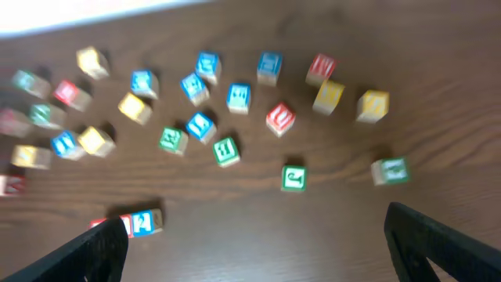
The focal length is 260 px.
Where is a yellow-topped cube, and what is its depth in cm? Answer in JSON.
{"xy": [331, 89], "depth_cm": 36.1}
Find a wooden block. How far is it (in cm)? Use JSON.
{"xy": [27, 81], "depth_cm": 41.2}
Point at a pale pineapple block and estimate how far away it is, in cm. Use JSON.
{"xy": [30, 156], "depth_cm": 38.3}
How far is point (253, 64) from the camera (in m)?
0.415
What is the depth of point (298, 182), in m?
0.337
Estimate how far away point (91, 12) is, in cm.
45.8
